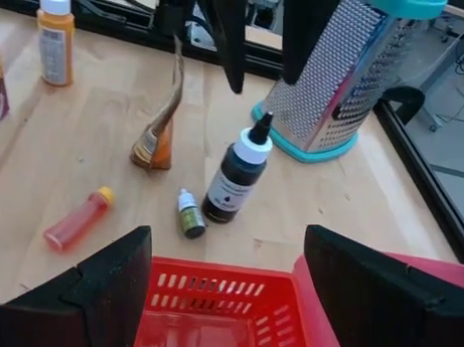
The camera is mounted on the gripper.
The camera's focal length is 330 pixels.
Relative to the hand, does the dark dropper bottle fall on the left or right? right
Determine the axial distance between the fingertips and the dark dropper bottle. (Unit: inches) 6.0
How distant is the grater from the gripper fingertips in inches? 12.2
